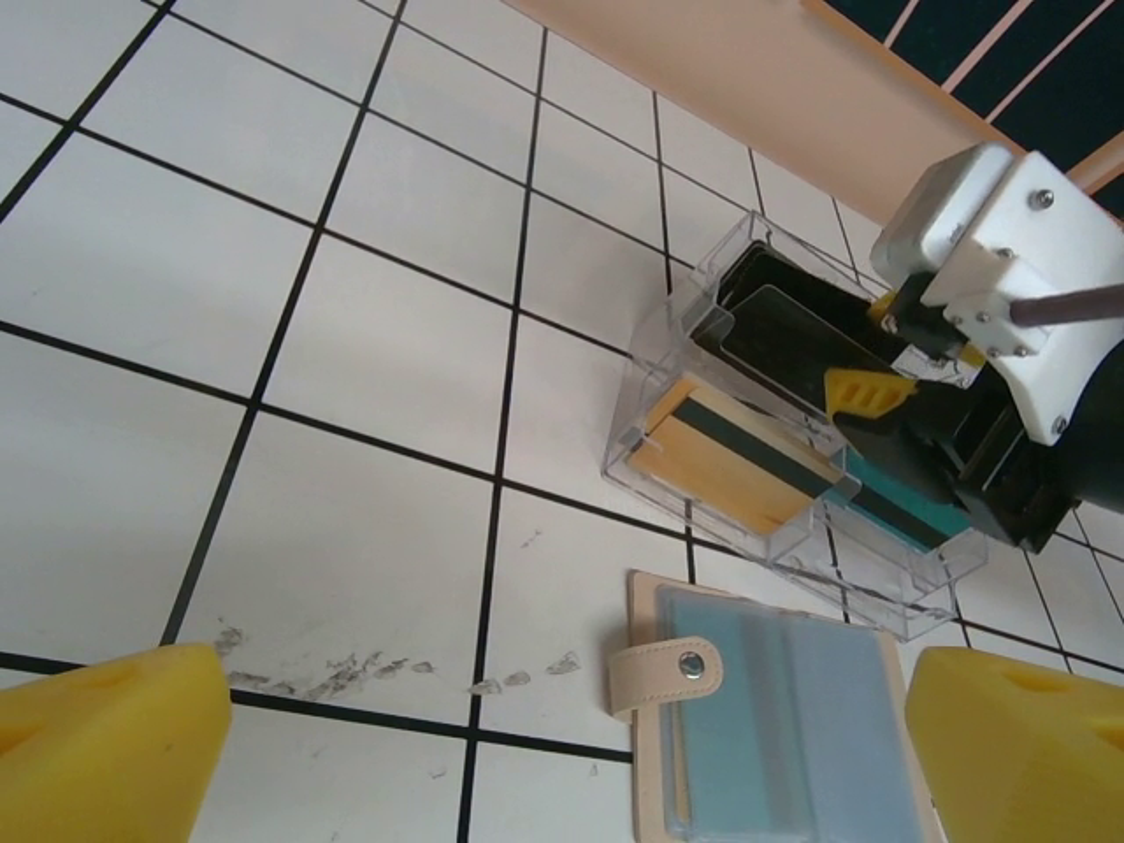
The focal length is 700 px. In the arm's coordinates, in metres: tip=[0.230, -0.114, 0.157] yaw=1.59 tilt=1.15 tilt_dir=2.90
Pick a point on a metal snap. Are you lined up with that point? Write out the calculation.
Metal snap: at (692, 668)
Spot straight below the gripper: (304, 803)
Gap right in the image ~ 0.125 m
Gap up in the image ~ 0.050 m
Image right, in the arm's axes = (cos(yaw), sin(yaw)) = (cos(1.59), sin(1.59)) = (-0.019, 1.000)
Image up, in the arm's axes = (-sin(yaw), cos(yaw)) = (-1.000, -0.019)
Move = gap right * image right + gap up * image up = 0.125 * (-0.019, 1.000) + 0.050 * (-1.000, -0.019) = (-0.052, 0.124) m
Target = tip + move = (0.230, -0.114) + (-0.052, 0.124) = (0.178, 0.010) m
Distance to move = sqrt((-0.052)**2 + 0.124**2) = 0.134 m
Lined up (within 0.02 m)? 0.134 >= 0.02, so no
